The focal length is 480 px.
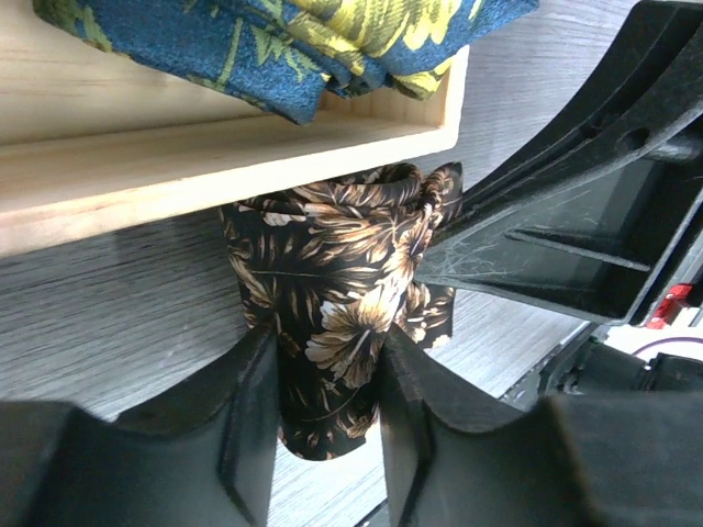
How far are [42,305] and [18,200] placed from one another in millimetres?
61

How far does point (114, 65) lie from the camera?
0.104 m

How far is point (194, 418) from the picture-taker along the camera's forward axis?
6.8 centimetres

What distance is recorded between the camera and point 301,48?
77 mm

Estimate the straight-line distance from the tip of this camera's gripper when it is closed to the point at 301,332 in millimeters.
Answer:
31

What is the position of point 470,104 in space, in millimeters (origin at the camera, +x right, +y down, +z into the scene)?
(55, -74, 223)

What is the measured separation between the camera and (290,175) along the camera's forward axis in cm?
9.1

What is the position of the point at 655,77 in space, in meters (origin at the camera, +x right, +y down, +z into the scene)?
(0.100, -0.061, 0.158)

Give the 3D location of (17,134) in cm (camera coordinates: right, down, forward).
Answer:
(-6.9, -2.6, 9.4)

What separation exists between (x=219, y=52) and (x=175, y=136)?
0.042m

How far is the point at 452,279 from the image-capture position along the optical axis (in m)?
0.173

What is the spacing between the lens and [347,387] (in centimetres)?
12.3

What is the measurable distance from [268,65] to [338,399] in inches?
3.25

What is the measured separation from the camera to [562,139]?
0.548ft

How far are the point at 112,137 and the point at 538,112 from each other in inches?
9.72

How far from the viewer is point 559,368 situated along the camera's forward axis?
0.489m

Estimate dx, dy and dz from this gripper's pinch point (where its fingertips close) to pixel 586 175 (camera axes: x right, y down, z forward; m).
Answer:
(0.081, -0.046, 0.001)

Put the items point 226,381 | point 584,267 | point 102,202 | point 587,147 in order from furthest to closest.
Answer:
point 584,267
point 587,147
point 226,381
point 102,202

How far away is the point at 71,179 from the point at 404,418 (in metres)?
0.071

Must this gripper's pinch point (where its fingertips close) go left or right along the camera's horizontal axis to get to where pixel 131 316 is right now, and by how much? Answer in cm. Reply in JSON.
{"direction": "left", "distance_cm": 5.4}

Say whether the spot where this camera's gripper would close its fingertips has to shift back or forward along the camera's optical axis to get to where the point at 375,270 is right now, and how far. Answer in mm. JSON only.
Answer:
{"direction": "back", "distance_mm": 34}

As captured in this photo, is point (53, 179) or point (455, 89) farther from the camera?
point (455, 89)

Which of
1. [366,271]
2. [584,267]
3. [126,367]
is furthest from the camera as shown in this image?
[584,267]

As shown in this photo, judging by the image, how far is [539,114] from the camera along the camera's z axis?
283mm

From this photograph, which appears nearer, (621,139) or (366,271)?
(366,271)

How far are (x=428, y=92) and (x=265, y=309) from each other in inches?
2.60

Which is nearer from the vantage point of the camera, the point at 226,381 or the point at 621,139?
the point at 226,381
